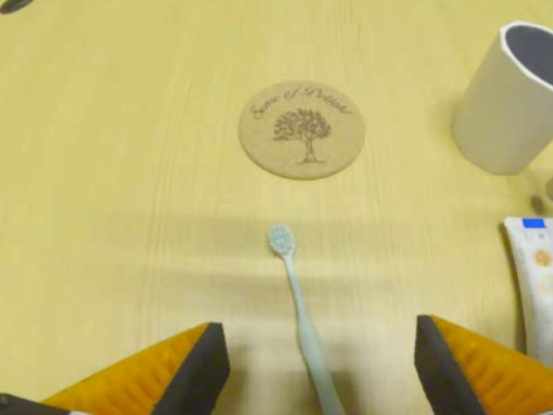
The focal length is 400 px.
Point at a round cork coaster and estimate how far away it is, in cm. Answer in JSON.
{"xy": [304, 127], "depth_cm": 29.1}
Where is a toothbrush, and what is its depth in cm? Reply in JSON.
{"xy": [281, 240], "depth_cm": 23.8}
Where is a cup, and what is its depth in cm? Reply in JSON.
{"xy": [532, 87], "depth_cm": 21.4}
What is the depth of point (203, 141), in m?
0.276
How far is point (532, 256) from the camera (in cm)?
23.3
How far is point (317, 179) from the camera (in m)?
0.271
